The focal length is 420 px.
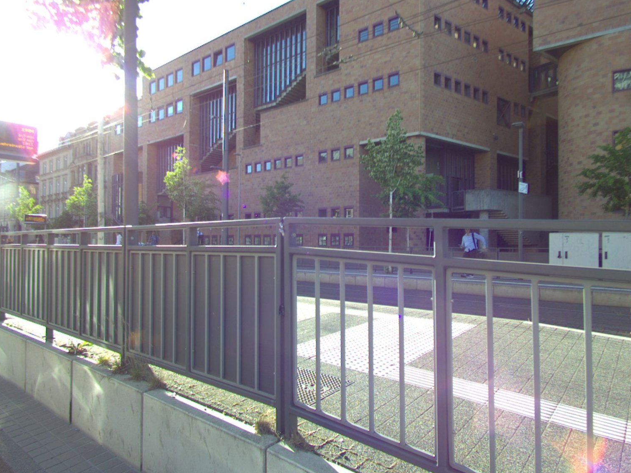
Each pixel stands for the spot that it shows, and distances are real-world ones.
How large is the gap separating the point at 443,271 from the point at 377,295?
450 centimetres

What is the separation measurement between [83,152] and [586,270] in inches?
2511

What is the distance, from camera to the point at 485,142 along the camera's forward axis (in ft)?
108

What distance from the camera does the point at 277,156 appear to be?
117 ft

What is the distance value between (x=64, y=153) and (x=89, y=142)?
9.55 metres

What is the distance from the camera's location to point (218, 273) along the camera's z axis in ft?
55.8

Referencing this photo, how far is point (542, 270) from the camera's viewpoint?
1294 cm

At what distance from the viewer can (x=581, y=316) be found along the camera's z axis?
7979 mm

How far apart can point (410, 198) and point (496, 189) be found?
8615 mm

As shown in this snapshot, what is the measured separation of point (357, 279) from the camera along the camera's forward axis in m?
13.1

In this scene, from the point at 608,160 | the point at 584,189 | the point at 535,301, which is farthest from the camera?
the point at 584,189

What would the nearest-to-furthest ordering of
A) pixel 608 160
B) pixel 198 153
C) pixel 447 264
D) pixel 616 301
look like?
pixel 616 301 → pixel 447 264 → pixel 608 160 → pixel 198 153

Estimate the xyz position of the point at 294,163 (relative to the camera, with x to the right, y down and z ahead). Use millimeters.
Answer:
(-1737, -5906, 34527)

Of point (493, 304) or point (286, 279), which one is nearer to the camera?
point (493, 304)

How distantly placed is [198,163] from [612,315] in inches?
1635

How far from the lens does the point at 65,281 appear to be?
3.43 meters

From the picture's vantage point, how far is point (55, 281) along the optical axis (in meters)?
3.46

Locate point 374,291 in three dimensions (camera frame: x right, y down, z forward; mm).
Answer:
(1660, 1510, 12068)

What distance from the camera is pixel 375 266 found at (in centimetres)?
1606

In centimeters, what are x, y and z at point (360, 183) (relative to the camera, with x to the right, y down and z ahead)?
(326, -377, 3096)

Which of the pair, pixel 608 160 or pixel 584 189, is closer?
pixel 608 160

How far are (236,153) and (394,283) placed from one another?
29426 mm

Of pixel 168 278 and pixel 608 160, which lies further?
pixel 608 160
